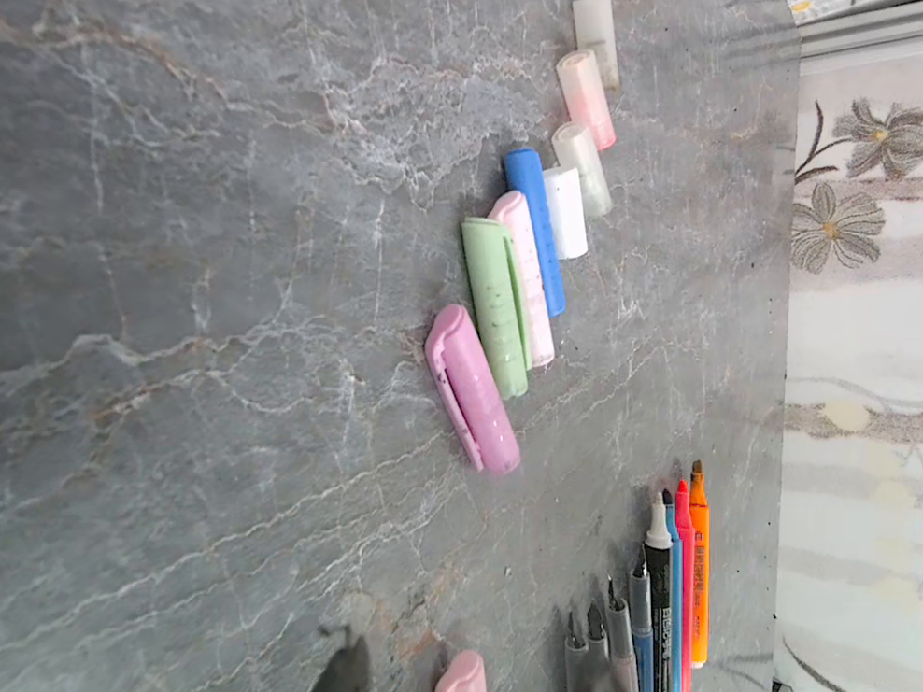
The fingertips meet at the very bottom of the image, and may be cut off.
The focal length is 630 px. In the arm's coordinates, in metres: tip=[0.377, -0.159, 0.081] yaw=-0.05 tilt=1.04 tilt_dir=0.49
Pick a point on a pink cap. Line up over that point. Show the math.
Pink cap: at (457, 358)
Spot straight below the gripper: (210, 572)
Error right in the picture ≈ 0.075 m
Error up in the picture ≈ 0.039 m
Picture right, in the arm's axes = (cos(yaw), sin(yaw)) = (cos(-0.05), sin(-0.05)) = (0.999, -0.050)
Picture up, in the arm's axes = (-sin(yaw), cos(yaw)) = (0.050, 0.999)
Move = error right × picture right + error up × picture up = 0.075 × (0.999, -0.050) + 0.039 × (0.050, 0.999) = (0.077, 0.035) m
Goal = tip + move = (0.377, -0.159) + (0.077, 0.035) = (0.454, -0.124) m
Distance to move = √(0.077² + 0.035²) = 0.085 m
Already lined up (within 0.02 m)? 0.085 ≥ 0.02, so no
